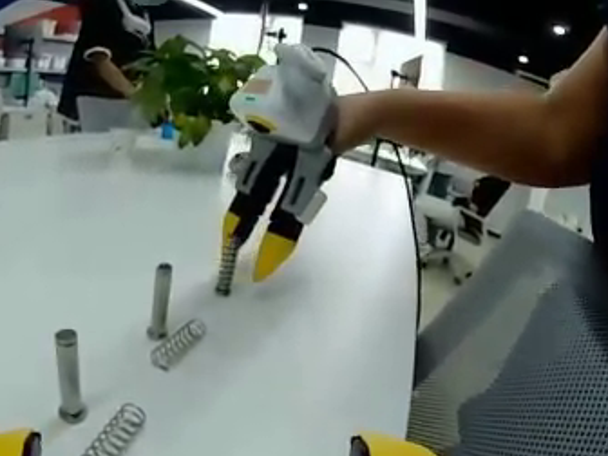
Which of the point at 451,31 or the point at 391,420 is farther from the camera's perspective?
the point at 451,31

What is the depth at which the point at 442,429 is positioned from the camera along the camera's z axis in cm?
24.2

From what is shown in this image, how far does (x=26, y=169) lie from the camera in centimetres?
63.0

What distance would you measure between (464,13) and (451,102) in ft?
16.132

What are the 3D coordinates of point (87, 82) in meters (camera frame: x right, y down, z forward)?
(-0.785, -0.584, 1.219)

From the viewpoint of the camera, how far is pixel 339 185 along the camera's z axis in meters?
1.089

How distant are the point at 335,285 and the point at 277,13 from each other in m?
5.710

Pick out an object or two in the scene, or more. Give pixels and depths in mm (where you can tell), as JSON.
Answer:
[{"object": "grey mesh chair", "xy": [572, 427]}, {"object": "person", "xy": [118, 29], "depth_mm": 1163}, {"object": "leafy plant", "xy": [185, 84], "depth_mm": 772}]

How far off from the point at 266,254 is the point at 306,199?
5.9 centimetres

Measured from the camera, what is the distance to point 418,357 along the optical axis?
0.351 metres

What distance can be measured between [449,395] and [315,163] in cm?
21.9

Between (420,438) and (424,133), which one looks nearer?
(420,438)

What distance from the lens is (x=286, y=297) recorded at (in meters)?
0.374

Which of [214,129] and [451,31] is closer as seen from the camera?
[214,129]

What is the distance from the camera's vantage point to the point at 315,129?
29.9 cm

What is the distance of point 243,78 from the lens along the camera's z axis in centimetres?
80.4

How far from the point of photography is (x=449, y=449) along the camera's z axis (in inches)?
8.57

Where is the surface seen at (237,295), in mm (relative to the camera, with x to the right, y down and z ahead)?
(-61, 64, 351)
